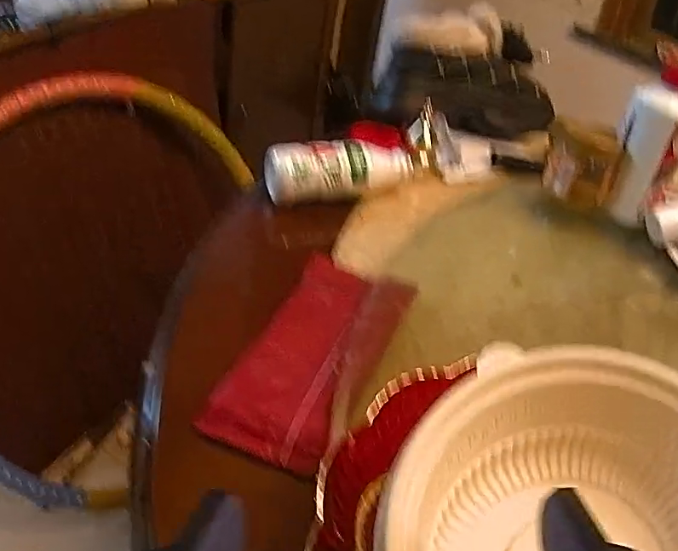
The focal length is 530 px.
Question: Check whether the camera can see a red packet.
Answer: Yes.

Question: Which has the larger distance to the camera, pixel <414, 236> or pixel <226, 174>? Answer in a sentence.
Answer: Of pixel <414, 236> and pixel <226, 174>, the one farther from the camera is pixel <226, 174>.

Question: Which one is less deep in the scene, pixel <379, 244> or pixel <193, 132>? Answer in a sentence.
Answer: Between pixel <379, 244> and pixel <193, 132>, the one closer to the camera is pixel <379, 244>.

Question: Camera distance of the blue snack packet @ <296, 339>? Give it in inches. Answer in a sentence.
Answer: I don't see the blue snack packet anywhere in the frame.

